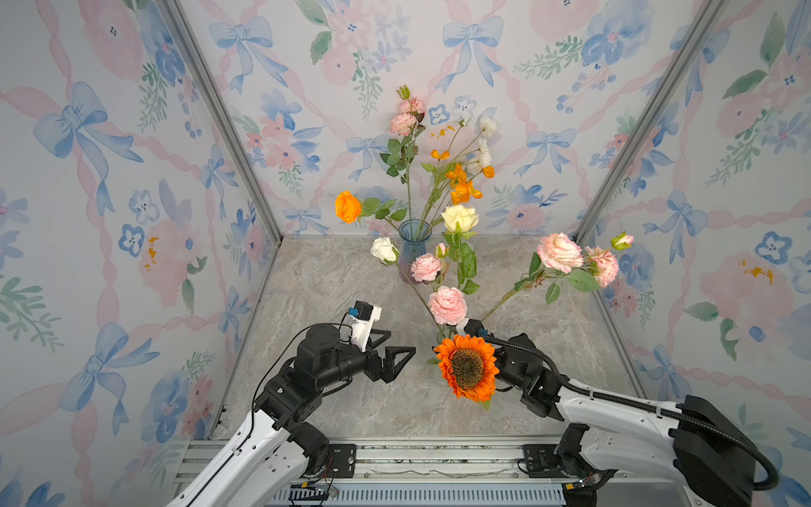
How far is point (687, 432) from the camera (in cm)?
45.9
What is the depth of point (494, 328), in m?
0.991
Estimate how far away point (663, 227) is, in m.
0.866
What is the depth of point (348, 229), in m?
1.243
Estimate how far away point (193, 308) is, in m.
0.783
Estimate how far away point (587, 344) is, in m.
0.955
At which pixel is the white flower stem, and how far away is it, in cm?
(477, 151), 88.5 cm
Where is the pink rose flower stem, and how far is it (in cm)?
(400, 150), 87.8 cm
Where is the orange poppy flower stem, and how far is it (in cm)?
(458, 189), 83.1 cm
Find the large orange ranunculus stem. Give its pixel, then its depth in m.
(349, 207), 0.719 m
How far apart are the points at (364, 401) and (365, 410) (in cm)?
2.4
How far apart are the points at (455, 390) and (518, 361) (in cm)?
19.0
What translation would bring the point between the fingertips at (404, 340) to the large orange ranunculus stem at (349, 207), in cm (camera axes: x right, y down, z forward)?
-12.6, -29.6, 3.4
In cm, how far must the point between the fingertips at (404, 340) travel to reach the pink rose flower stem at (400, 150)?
52.3
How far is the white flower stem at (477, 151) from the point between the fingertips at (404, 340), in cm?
56.3
